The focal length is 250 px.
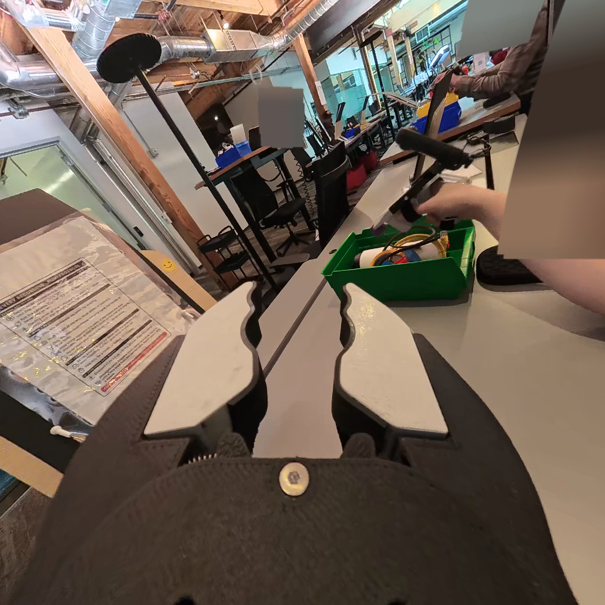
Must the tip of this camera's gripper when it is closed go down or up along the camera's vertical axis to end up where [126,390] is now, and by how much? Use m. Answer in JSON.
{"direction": "down", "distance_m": 0.033}

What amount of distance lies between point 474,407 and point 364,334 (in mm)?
38

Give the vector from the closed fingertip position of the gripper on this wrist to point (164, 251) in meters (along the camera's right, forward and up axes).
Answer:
(-2.149, 3.824, 0.782)

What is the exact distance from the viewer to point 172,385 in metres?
0.07

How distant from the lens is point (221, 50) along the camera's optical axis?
382.1cm

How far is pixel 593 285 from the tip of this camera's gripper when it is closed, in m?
0.41

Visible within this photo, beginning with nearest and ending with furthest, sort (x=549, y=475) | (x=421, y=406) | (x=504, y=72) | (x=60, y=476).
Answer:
(x=421, y=406) < (x=549, y=475) < (x=60, y=476) < (x=504, y=72)

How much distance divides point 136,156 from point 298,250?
1.93 meters

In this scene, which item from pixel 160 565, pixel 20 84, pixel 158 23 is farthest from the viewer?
pixel 158 23

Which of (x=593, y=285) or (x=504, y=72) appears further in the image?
(x=504, y=72)

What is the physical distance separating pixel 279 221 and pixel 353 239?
2410 millimetres

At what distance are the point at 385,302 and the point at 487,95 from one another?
1892 mm

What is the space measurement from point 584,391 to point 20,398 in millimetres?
675

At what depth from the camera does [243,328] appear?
0.09 m

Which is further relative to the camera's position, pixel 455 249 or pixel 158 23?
pixel 158 23

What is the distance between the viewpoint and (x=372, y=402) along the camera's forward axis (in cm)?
6.9

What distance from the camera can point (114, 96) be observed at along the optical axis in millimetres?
3043

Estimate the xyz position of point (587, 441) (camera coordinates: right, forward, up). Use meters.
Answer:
(0.292, 0.260, -0.142)

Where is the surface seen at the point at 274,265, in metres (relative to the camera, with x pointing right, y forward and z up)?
(-0.151, 1.363, 0.197)

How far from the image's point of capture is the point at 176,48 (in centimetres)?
334.4

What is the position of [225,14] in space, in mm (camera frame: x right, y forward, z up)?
(-1353, 4457, 5054)

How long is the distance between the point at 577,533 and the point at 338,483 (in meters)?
0.33

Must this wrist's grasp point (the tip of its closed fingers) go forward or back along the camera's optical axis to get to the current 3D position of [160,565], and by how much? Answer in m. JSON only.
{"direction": "back", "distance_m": 0.105}

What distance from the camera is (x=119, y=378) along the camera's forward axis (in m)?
0.38

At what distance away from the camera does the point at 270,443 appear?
42.1cm

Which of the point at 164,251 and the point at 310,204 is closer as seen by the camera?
the point at 164,251

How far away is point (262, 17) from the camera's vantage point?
4703 mm
